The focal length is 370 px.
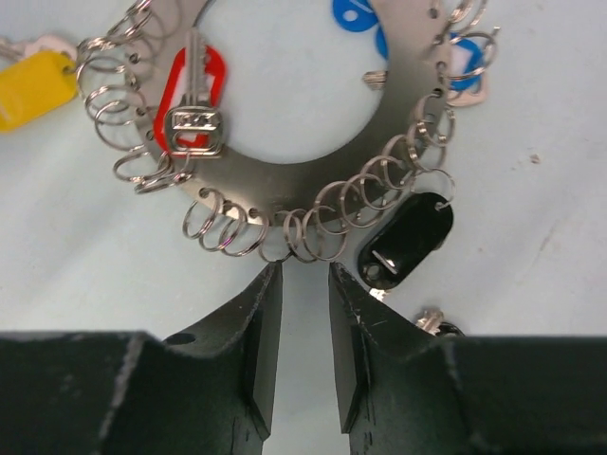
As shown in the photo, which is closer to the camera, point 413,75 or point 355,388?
point 355,388

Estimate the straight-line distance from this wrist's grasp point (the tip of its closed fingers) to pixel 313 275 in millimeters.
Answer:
12

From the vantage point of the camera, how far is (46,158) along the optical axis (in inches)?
6.41

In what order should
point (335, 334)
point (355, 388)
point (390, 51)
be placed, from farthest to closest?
point (390, 51), point (335, 334), point (355, 388)

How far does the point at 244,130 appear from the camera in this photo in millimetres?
163

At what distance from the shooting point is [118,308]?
0.162m

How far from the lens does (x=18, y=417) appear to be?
0.099 feet

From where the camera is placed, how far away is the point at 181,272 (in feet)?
0.529

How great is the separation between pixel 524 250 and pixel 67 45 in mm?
220

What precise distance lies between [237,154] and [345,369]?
104mm

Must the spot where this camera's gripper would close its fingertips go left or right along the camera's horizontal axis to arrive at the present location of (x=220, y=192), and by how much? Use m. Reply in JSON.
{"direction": "left", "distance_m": 0.037}

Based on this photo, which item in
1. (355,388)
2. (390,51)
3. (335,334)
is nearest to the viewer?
(355,388)

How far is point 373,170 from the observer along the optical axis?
0.159 meters

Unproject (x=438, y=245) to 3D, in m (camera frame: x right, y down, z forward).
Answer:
(0.055, 0.007, 0.156)

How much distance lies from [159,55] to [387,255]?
13.3 cm

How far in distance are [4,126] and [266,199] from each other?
0.119 meters

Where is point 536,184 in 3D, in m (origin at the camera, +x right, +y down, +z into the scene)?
(0.100, -0.020, 0.160)

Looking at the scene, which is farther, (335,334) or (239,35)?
(239,35)

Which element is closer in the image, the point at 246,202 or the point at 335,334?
the point at 335,334

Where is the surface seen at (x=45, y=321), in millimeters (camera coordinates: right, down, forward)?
(-116, 40, 162)

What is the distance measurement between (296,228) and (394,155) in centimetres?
5.2

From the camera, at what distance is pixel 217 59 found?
0.160m

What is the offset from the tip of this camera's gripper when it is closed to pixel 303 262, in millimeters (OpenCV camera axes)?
(-1, -3, 11)

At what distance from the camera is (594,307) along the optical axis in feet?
0.520

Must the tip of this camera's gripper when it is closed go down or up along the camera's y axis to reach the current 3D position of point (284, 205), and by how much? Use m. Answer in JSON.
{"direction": "up", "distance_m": 0.028}

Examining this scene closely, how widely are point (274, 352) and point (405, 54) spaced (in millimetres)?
134

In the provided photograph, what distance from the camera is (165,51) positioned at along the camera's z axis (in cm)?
16.3
